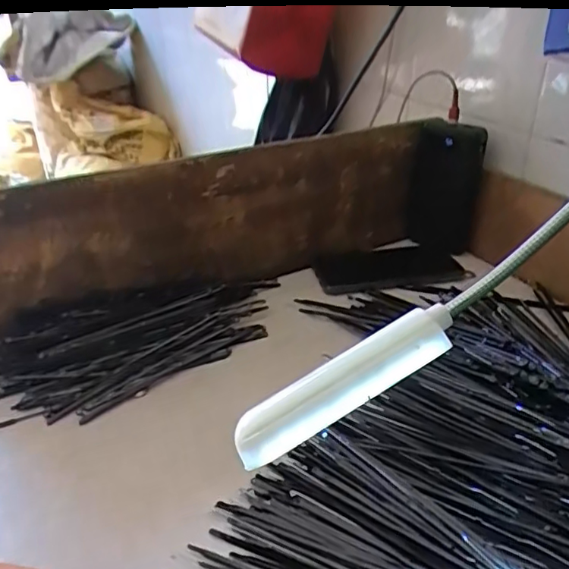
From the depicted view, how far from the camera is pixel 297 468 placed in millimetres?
401

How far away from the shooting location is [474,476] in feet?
1.243

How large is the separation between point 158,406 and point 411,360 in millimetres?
332

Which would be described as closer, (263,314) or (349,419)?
(349,419)

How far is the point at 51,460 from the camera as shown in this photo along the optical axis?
0.432m

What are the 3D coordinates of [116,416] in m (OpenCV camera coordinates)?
(-0.140, 0.110, 0.469)

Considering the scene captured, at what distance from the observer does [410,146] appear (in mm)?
674

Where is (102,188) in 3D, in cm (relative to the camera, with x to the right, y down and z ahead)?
(-16.9, -8.9, 52.0)

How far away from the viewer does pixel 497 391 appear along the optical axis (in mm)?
446

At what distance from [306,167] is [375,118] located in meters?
0.256

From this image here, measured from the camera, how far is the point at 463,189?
671 millimetres

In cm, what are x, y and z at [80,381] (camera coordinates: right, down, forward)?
(-17.7, 8.5, 48.8)

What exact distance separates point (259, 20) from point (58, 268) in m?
0.403

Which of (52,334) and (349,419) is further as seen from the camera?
(52,334)

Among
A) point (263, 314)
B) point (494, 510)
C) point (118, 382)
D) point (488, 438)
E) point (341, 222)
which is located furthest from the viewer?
point (341, 222)

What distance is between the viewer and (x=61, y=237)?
519mm

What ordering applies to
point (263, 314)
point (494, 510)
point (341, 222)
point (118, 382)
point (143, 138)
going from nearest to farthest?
point (494, 510) < point (118, 382) < point (263, 314) < point (341, 222) < point (143, 138)

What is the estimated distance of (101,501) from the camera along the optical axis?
0.407 metres

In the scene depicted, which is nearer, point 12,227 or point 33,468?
point 33,468

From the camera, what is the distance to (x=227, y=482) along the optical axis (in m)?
0.409

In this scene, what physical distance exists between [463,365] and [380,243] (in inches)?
11.29

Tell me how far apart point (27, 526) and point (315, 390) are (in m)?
0.303

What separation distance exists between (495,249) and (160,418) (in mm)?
435
